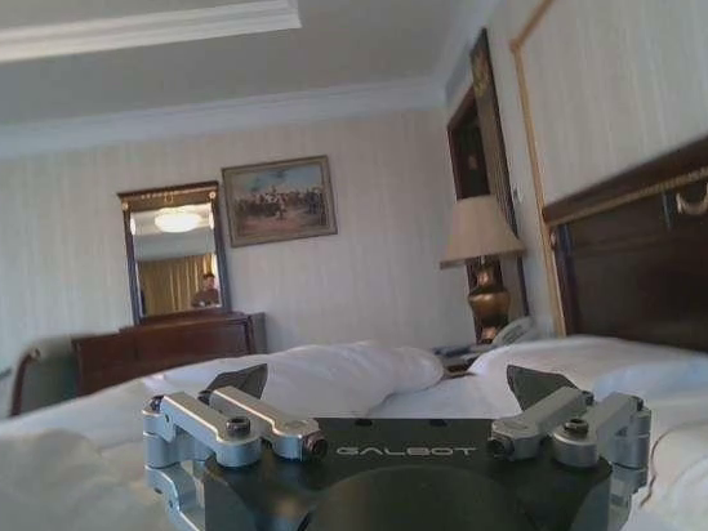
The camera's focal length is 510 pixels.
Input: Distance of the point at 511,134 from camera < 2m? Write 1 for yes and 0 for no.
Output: 0
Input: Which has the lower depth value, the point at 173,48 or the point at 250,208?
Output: From the camera's viewpoint, the closer of the point at 173,48 and the point at 250,208 is the point at 173,48.
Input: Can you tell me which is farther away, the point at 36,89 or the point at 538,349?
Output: Ranking the point at 36,89 and the point at 538,349 by depth, the farther comes out as the point at 36,89.
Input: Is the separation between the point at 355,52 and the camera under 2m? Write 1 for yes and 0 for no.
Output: 0
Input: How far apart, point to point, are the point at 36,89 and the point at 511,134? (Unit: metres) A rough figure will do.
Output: Taking depth into account, the point at 36,89 and the point at 511,134 are 2.8m apart.
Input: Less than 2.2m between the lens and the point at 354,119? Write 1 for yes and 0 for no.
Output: 0
